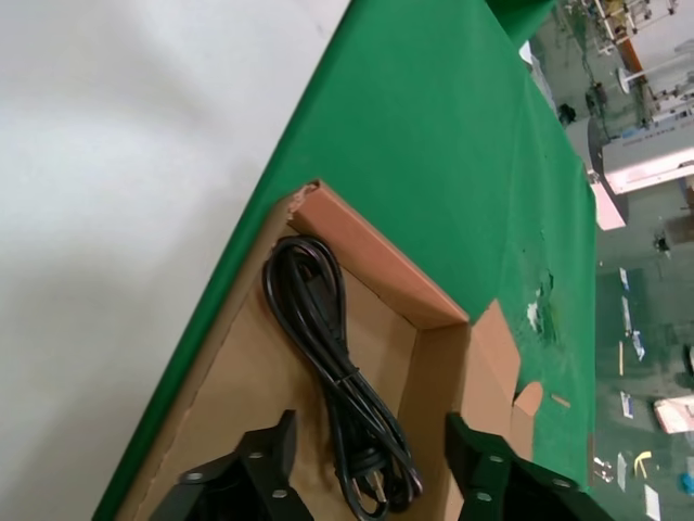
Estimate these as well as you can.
Does the point at (486, 138) fall at a range of less than 10 inches from the camera? Write 1 for yes and 0 for no.

0

Which one's further back, the point at (600, 321) or the point at (405, 423)?

The point at (600, 321)

Which is farther from the spot the photo was taken from, the point at (60, 271) or the point at (385, 491)?

The point at (385, 491)

So how far away from us is the point at (655, 396) in this picture, in inches? Round it.

137 inches

